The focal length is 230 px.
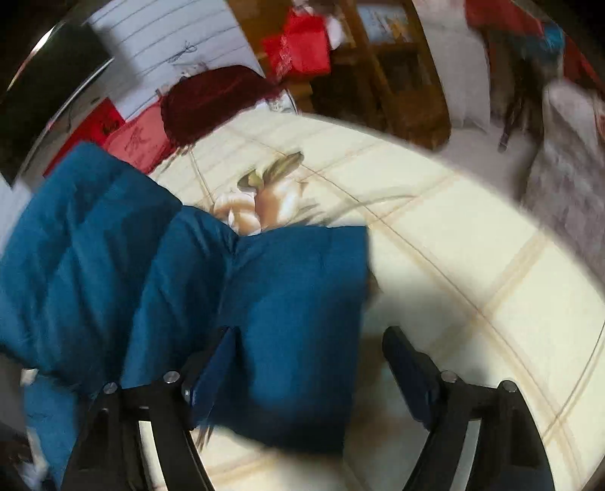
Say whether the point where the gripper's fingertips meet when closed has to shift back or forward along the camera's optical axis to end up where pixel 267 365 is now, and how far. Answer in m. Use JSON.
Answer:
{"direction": "back", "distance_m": 0.019}

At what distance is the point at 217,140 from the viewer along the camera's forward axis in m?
0.454

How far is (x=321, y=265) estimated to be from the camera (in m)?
0.136

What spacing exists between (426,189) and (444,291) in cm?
9.9

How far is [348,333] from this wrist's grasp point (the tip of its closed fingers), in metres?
0.025

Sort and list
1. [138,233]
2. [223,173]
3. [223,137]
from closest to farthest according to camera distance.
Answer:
1. [138,233]
2. [223,173]
3. [223,137]

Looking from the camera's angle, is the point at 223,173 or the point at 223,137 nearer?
the point at 223,173

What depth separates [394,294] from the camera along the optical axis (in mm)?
140

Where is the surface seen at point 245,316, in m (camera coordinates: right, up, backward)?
(-0.033, -0.028, -0.127)

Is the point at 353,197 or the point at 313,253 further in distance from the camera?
the point at 353,197

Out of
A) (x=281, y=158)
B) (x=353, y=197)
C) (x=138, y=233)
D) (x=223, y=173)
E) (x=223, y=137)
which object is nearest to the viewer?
(x=138, y=233)

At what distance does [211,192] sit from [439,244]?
286 mm

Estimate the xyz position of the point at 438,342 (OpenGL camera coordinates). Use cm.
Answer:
(7.7, -4.3, -11.3)

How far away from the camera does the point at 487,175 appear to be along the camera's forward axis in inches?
26.89

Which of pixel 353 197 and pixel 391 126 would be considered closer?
pixel 353 197

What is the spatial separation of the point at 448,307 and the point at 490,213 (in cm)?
9.7

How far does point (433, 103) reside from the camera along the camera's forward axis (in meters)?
0.680

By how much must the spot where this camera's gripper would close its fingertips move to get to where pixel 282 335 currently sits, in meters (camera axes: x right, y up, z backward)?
(-0.012, 0.001, 0.013)

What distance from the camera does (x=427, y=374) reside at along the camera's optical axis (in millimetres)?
67

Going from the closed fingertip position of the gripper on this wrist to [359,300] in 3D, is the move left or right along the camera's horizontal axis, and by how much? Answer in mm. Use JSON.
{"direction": "right", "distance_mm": 29}

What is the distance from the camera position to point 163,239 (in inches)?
5.75

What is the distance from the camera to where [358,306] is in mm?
124

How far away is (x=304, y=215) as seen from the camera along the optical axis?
0.674 ft

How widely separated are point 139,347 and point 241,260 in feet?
0.310

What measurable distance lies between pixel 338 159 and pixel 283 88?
2.289 feet

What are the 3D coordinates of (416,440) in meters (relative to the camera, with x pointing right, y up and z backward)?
(0.060, -0.092, -0.087)

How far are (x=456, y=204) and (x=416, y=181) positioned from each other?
0.144 ft
